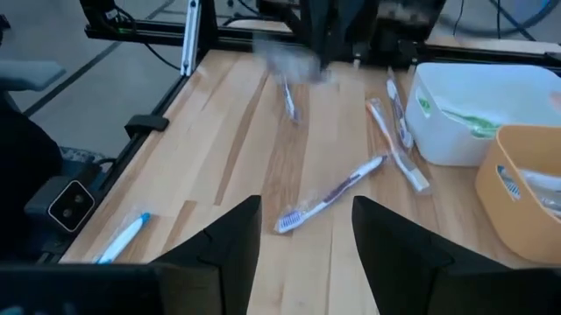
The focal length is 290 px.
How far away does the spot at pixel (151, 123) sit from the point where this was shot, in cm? 42.5
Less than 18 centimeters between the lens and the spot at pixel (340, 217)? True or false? False.
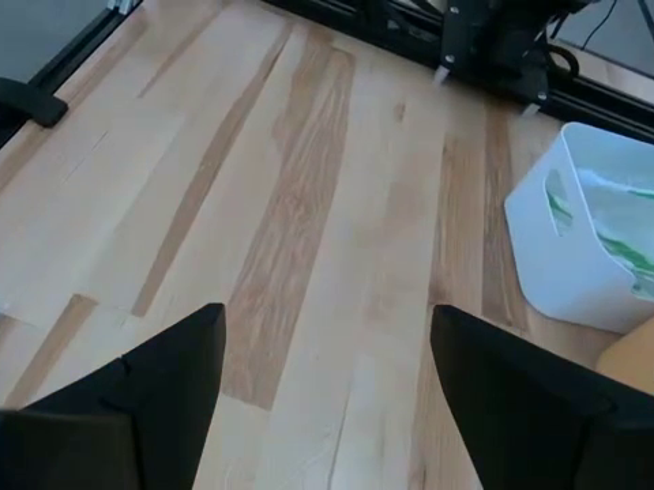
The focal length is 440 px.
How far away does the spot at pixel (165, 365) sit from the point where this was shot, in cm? 6.9
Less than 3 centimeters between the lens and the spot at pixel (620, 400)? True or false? False.
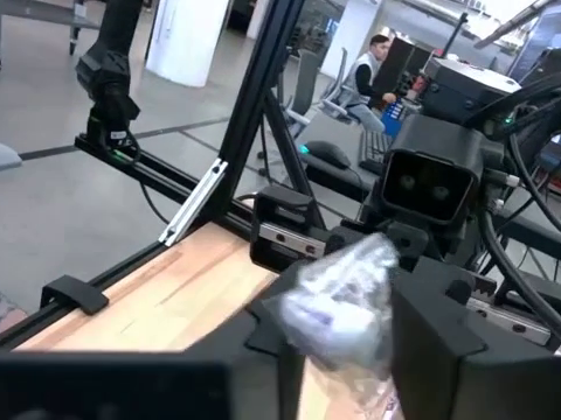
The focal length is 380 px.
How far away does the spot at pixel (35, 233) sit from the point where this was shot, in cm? 173.2
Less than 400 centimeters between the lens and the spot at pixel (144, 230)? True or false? True.
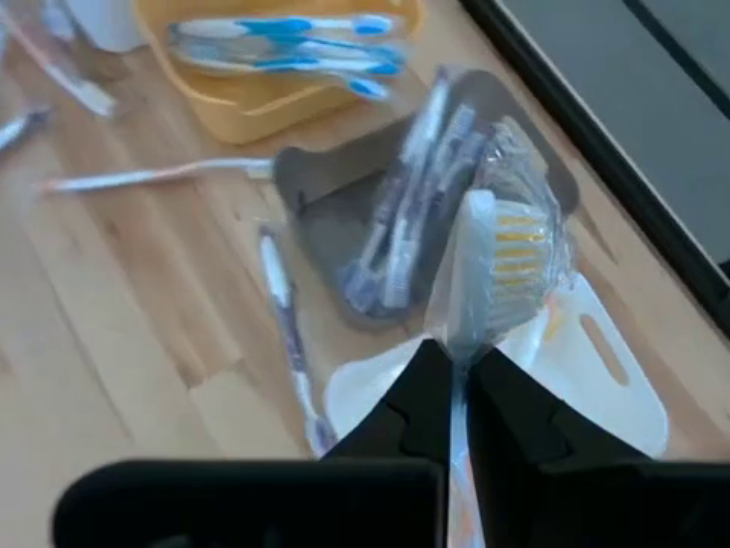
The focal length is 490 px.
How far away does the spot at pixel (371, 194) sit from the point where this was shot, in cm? 42.2
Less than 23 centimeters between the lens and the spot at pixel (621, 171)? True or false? False.
